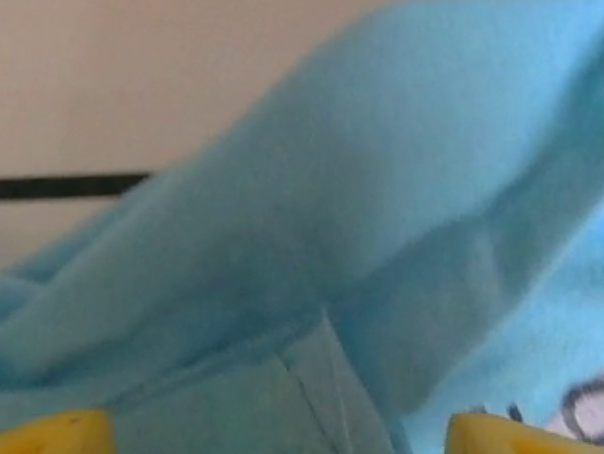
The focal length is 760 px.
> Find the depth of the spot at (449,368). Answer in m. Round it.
0.12 m
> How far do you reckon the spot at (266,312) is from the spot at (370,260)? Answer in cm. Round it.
2 cm
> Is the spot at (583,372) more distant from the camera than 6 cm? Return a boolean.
True
